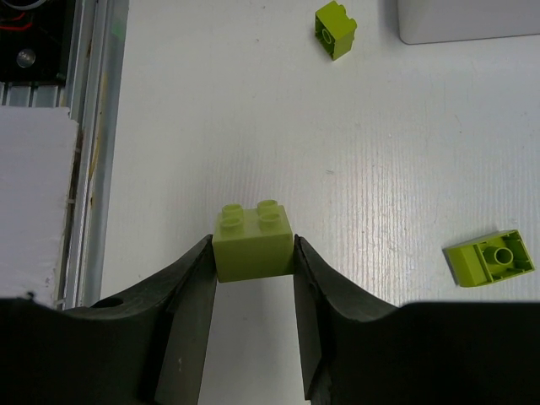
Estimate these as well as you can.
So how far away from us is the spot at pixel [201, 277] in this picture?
About 4.2 inches.

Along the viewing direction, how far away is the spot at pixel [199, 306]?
About 4.1 inches.

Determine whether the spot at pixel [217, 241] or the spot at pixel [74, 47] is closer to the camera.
The spot at pixel [217, 241].

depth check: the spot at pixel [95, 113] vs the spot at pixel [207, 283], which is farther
The spot at pixel [95, 113].

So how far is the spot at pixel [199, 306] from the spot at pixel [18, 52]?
About 14.5 inches.

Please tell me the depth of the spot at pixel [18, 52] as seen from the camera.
About 12.8 inches.

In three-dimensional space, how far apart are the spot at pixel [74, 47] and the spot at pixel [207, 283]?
About 13.2 inches.

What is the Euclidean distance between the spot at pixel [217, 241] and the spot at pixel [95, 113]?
About 10.7 inches.

